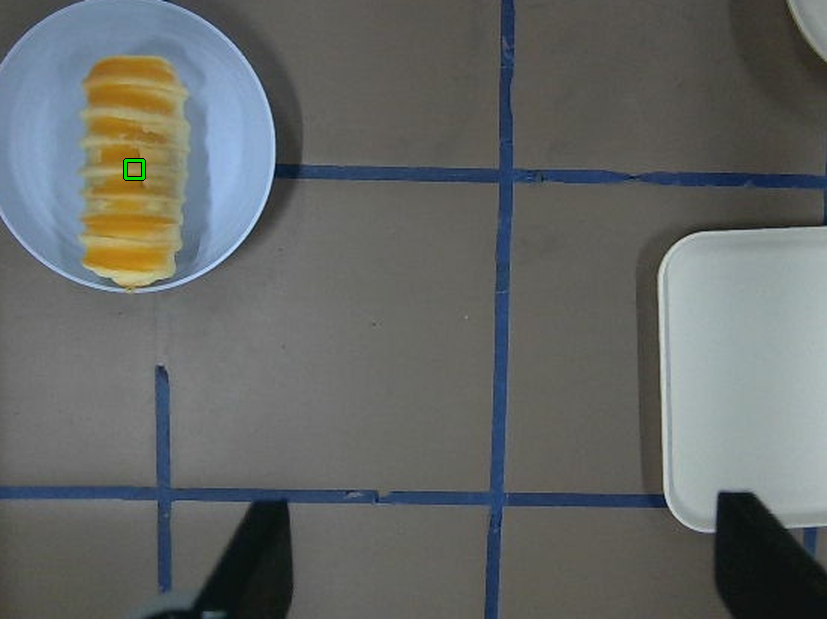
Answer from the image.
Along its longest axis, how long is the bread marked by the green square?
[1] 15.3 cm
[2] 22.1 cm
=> [1]
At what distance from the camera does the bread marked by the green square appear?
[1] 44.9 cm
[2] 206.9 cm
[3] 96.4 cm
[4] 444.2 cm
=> [1]
